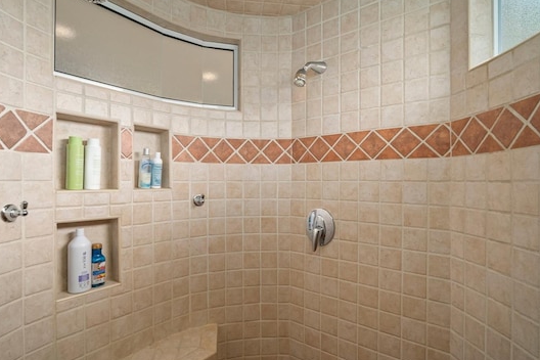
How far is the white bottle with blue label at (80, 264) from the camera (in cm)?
129.6
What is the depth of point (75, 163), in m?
1.292
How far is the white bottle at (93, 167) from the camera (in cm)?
133.3
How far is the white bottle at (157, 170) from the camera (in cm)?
156.4
